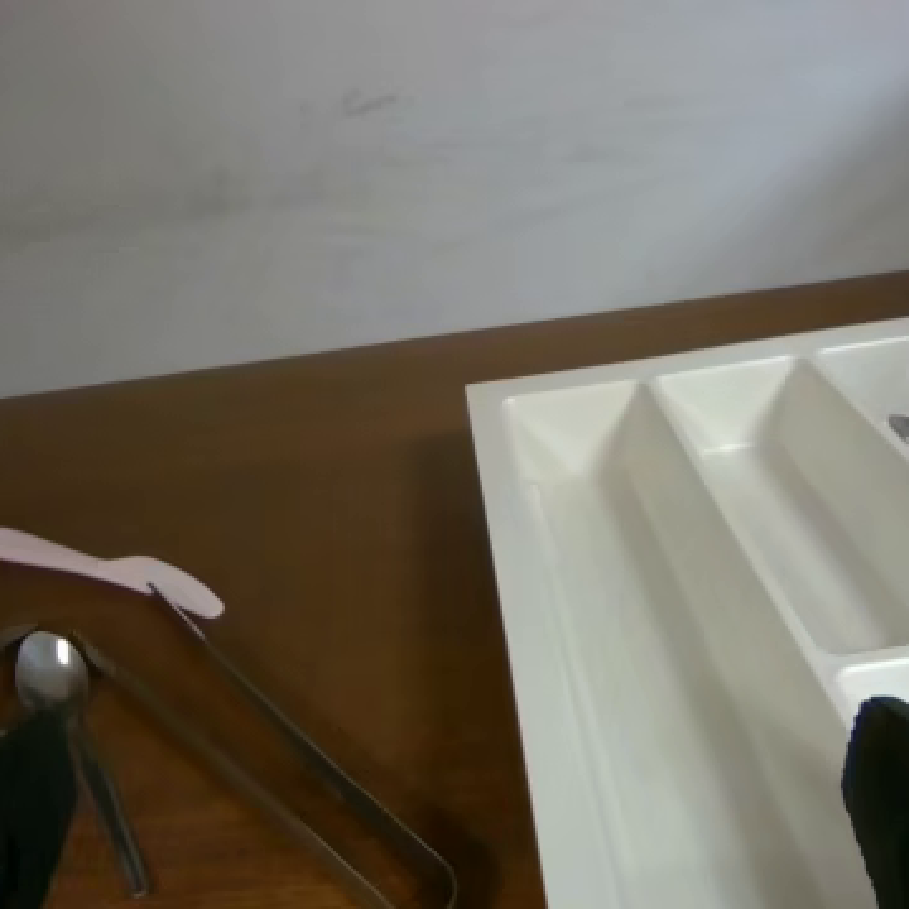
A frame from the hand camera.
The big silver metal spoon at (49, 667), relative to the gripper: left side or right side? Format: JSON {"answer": "left"}
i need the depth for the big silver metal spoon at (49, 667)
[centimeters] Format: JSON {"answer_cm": 34.2}
